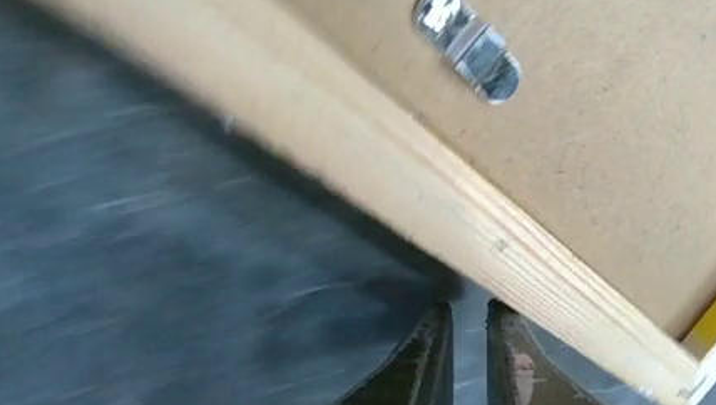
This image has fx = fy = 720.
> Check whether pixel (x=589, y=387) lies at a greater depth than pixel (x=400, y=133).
Yes.
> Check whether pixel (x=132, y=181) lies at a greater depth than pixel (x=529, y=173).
No.
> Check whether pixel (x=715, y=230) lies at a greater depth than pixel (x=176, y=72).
Yes.
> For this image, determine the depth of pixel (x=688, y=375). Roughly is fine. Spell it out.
Eighteen centimetres.
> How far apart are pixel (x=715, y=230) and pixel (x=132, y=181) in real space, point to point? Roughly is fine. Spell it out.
Fourteen centimetres.
